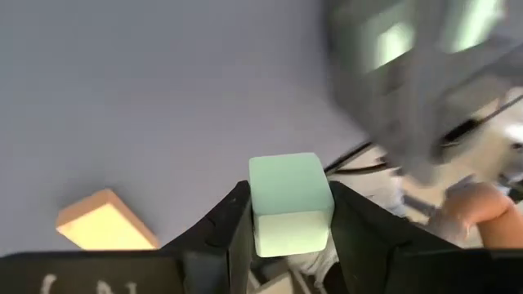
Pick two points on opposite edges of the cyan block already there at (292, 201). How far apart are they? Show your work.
Real size ≈ 3.9 cm
Edges: (288, 154), (297, 253)
Size in the image = √((297 - 288)² + (253 - 154)²) = 99 px
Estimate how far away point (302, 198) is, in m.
0.094
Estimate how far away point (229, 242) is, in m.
0.062
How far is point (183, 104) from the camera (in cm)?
14.5
